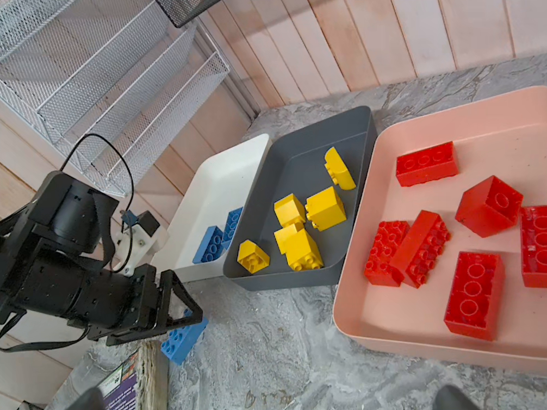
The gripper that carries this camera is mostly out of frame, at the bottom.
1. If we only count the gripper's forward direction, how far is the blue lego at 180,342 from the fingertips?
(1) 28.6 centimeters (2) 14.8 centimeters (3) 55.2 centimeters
1
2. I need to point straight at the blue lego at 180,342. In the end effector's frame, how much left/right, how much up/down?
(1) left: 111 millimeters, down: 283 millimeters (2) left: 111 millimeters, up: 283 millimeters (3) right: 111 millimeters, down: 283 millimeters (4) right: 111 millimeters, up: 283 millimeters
1
